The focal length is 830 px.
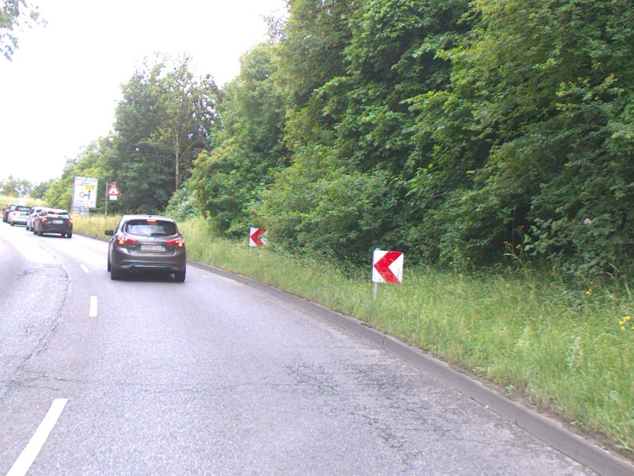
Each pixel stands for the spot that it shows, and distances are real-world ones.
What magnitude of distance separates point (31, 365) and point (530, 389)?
16.5 feet

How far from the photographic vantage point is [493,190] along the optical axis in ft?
43.3

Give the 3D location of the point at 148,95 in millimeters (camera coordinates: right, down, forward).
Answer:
(-13064, -10538, 64206)

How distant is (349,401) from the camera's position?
24.1 feet

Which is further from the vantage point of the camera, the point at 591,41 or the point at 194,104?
the point at 194,104

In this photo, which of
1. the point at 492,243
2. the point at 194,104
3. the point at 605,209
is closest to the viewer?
the point at 605,209

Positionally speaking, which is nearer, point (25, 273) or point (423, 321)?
point (423, 321)

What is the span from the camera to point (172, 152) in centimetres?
6737

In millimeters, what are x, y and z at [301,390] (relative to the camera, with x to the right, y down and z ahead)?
(-147, 1360, 7846)

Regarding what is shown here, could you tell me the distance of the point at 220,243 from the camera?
99.5 ft

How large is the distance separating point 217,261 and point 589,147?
1488 cm

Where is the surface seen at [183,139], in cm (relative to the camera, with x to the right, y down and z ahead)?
(-1137, -803, 7064)

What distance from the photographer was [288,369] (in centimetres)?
876

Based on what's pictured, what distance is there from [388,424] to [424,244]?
11.2 meters

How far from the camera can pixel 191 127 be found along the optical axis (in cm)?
6938

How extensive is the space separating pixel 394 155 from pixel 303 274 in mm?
4024

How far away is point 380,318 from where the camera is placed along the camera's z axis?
11.6 meters

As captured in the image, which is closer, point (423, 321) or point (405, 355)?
point (405, 355)

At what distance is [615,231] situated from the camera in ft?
34.8

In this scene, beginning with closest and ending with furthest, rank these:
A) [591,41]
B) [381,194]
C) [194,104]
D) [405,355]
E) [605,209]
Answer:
[405,355] → [591,41] → [605,209] → [381,194] → [194,104]

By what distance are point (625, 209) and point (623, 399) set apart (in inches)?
208

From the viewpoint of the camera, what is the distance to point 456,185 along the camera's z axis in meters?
16.3

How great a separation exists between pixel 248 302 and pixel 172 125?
2032 inches
